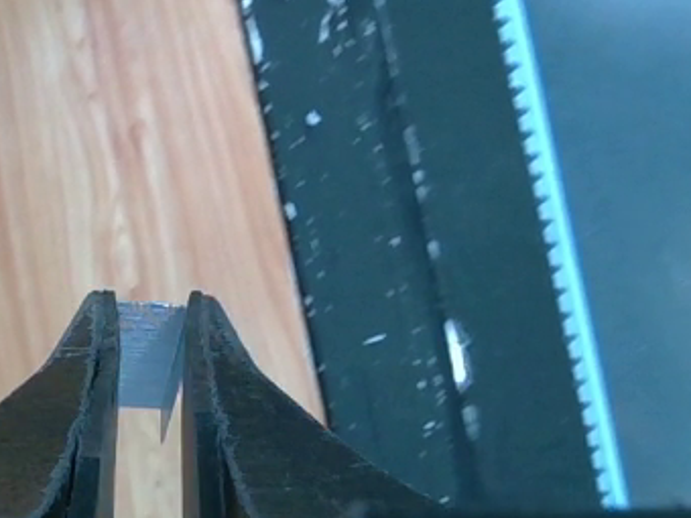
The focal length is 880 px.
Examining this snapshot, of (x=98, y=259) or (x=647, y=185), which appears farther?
(x=647, y=185)

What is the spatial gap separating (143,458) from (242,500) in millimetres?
347

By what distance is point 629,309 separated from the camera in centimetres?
45.1

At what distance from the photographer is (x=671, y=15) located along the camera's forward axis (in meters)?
0.453

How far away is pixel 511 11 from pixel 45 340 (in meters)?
0.266

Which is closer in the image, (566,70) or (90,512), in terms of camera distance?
(90,512)

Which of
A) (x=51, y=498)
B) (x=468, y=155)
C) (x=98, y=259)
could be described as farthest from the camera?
(x=468, y=155)

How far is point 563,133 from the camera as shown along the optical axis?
1.444ft

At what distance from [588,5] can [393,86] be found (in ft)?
0.338

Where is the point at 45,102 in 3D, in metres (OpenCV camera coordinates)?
(-0.136, -0.071, 0.381)

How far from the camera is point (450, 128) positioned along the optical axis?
42.4 centimetres

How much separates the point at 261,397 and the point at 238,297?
308 mm

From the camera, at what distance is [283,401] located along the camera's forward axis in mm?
101

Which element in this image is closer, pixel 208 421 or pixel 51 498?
pixel 51 498

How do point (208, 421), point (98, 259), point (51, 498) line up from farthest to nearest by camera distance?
1. point (98, 259)
2. point (208, 421)
3. point (51, 498)

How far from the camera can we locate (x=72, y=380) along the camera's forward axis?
3.93 inches

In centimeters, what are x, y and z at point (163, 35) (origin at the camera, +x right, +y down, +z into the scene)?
(-8.4, -10.3, 39.4)

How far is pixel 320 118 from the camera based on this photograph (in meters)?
0.411

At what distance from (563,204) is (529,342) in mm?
67

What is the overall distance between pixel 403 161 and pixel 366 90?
0.122 ft

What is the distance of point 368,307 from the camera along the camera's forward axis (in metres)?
0.420

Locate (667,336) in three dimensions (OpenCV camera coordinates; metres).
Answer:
(0.148, 0.036, 0.456)

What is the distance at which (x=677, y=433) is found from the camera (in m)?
0.458
